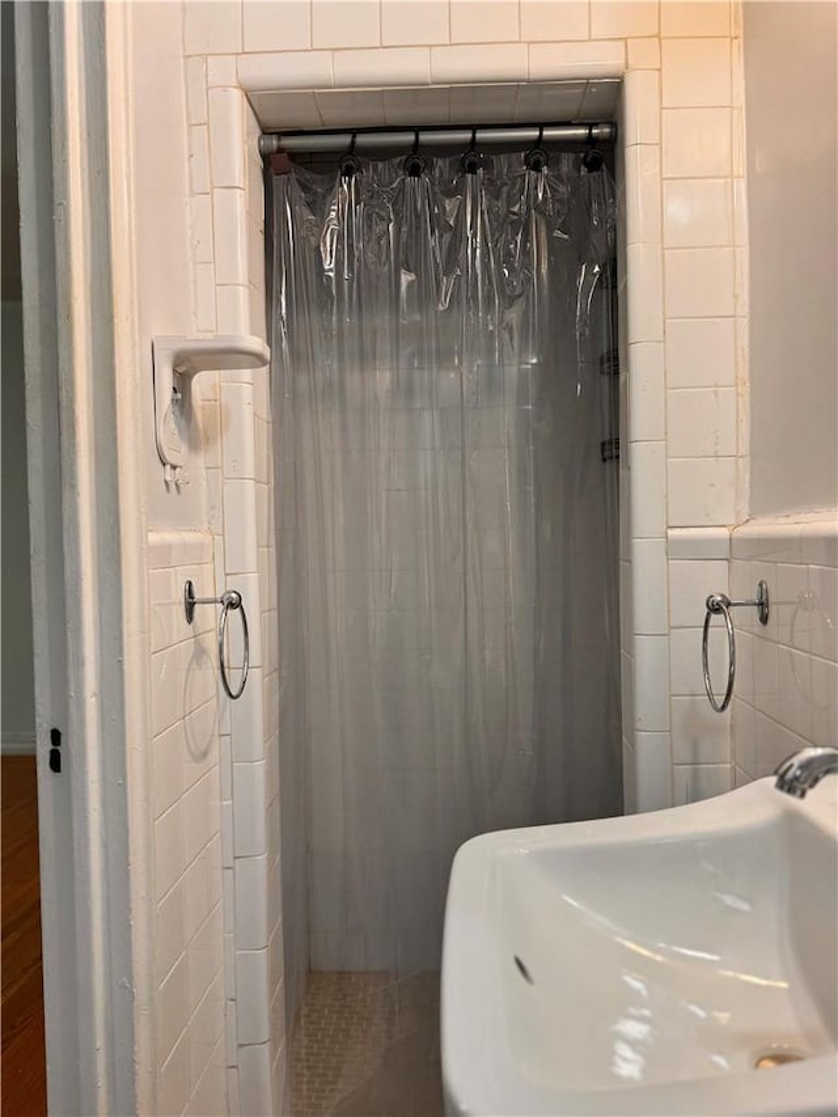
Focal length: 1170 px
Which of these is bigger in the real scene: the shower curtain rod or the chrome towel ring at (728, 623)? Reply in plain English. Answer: That's the shower curtain rod.
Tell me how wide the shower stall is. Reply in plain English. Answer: roughly 0.56 m
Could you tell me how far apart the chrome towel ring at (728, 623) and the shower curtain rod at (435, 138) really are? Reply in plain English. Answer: That's roughly 0.89 m.
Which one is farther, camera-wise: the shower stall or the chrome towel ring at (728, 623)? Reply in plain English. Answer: I'd go with the shower stall.
